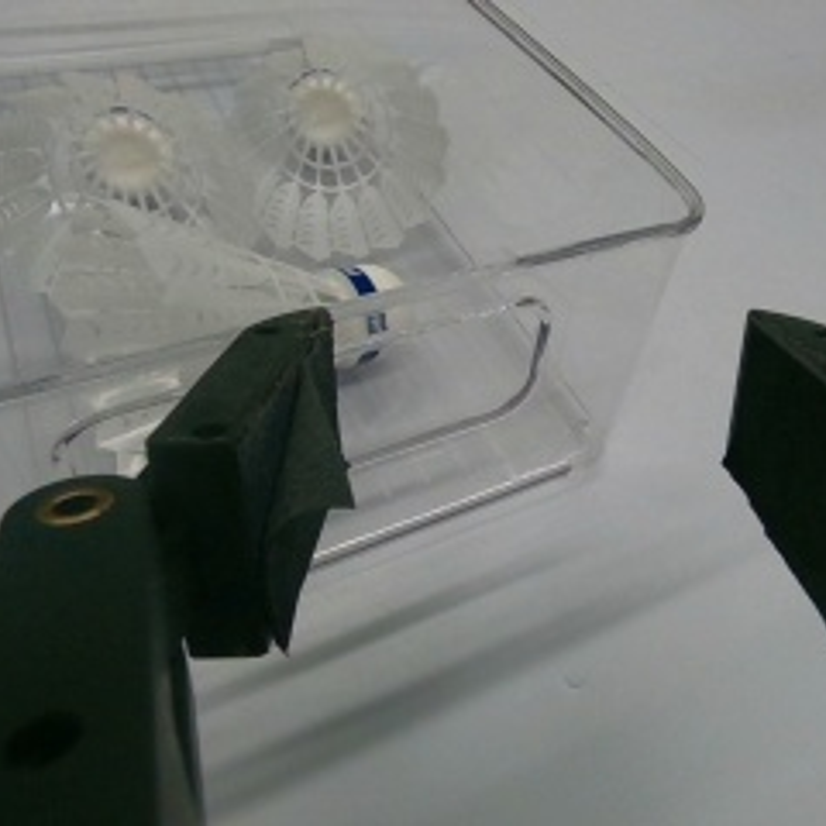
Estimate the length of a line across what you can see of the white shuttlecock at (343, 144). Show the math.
Physical span ≈ 6.1 cm
Opposite edges: (255, 166), (439, 122)
Span in the image = sqrt((439 - 255)^2 + (166 - 122)^2) = 189 px
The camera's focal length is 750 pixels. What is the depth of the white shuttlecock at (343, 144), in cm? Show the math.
Depth = focal length * physical span / span in the image = 750 * 6.1 / 189 = 24.2 cm
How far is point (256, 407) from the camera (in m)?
0.082
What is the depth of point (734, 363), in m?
0.230
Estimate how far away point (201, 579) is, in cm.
7.9
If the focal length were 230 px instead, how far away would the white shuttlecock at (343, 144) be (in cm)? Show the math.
Depth = focal length * physical span / span in the image = 230 * 6.1 / 189 = 7.4 cm
